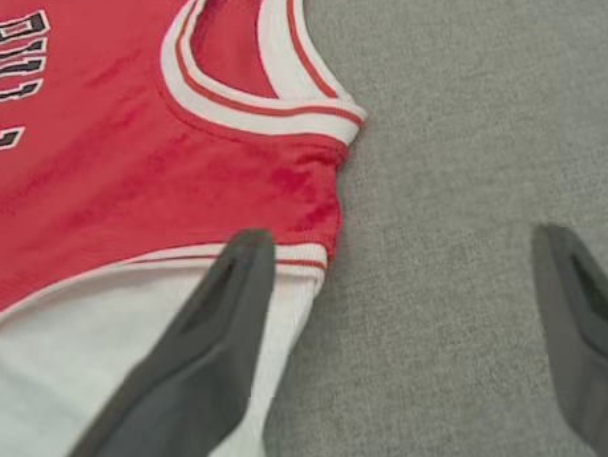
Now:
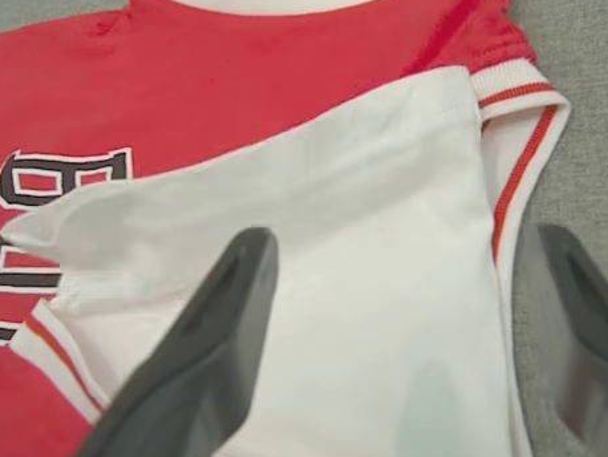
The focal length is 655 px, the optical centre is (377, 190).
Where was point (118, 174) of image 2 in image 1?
[37, 23]
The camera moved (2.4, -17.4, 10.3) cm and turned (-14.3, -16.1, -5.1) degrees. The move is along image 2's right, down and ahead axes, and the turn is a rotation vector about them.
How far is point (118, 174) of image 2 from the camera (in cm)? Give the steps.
Same point in image 1: (37, 23)
Lens distortion: small
Corrected for the turn = (37, 23) rotated by (14.3, 16.1, 5.1) degrees = (247, -163)
Parallax in y = -163 − 174 = -337 px
Pixels from centre = -163 − 190 = -353 px
Depth = (focal length × move down − pixels from centre × move ahead) ÷ parallax = (655 × (-17.4) − (-353) × 10.3) ÷ (-337) = (-11397 − (-3635.9)) ÷ (-337) = -7761.1 ÷ (-337) = 23.0 cm
